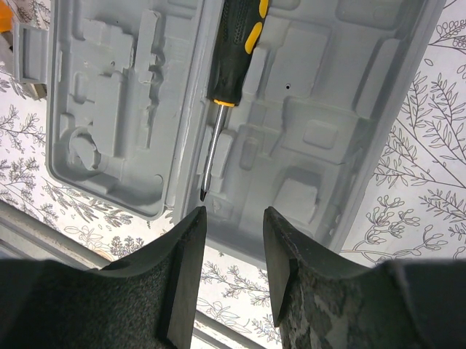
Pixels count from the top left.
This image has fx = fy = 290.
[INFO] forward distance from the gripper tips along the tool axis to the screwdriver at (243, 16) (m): 0.096
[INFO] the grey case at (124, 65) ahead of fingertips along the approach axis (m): 0.116
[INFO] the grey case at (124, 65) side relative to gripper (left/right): left
